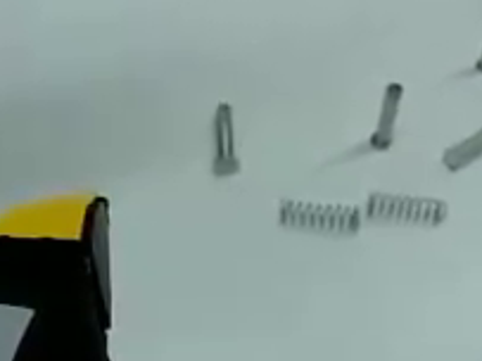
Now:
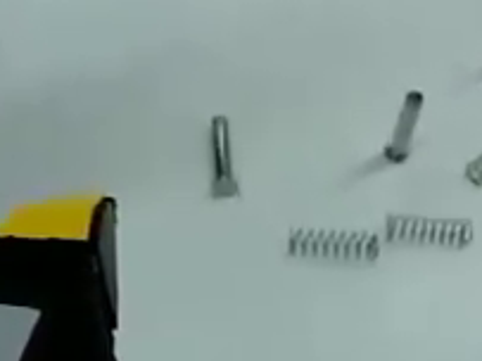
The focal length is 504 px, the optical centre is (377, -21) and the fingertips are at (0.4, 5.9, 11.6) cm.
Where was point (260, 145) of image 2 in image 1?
[258, 131]
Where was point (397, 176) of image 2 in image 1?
[380, 160]
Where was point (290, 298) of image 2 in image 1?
[278, 265]
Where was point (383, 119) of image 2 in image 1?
[371, 111]
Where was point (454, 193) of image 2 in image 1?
[431, 177]
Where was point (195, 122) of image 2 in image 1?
[202, 109]
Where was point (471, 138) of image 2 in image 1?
[450, 129]
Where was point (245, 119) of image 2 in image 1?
[246, 107]
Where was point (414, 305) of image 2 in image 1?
[390, 276]
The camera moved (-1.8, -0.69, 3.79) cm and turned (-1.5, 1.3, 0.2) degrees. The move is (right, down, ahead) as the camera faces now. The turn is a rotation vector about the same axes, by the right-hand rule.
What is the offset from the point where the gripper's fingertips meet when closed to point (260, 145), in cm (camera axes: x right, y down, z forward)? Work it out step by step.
Match in image 1: (258, 131)
Lens distortion: large, but it mostly cancels out here
With the camera's turn undone = (258, 131) rotated by (1.5, -1.3, -0.2) degrees = (247, 118)
Shift in y = 118 - 145 = -27 px
Pixels from centre = 118 - (-21) = 139 px
Depth = (focal length * move down - pixels from centre * move ahead) / shift = (504 * (-0.69) - 139 * 3.79) / (-27) = (-347.76 - 526.81) / (-27) = -874.57 / (-27) = 32.4 cm
Right of the camera ≈ -7.9 cm
Down from the camera ≈ 11.3 cm
Offset = (right, down, depth) - fingertips = (-7.9, 11.3, 32.4) - (0.4, 5.9, 11.6) = (-8.3, 5.4, 20.8) cm
If I closed now, would that point be between the fingertips? no
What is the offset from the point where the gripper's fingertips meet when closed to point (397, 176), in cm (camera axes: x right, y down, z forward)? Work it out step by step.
Match in image 1: (380, 160)
Lens distortion: large, but it mostly cancels out here
With the camera's turn undone = (380, 160) rotated by (1.5, -1.3, -0.2) degrees = (369, 145)
Shift in y = 145 - 176 = -31 px
Pixels from centre = 145 - (-21) = 166 px
Depth = (focal length * move down - pixels from centre * move ahead) / shift = (504 * (-0.69) - 166 * 3.79) / (-31) = (-347.76 - 629.14) / (-31) = -976.9 / (-31) = 31.5 cm
Right of the camera ≈ 1.4 cm
Down from the camera ≈ 13.0 cm
Offset = (right, down, depth) - fingertips = (1.4, 13.0, 31.5) - (0.4, 5.9, 11.6) = (1.0, 7.1, 19.9) cm
If I closed now, would that point be between the fingertips? no
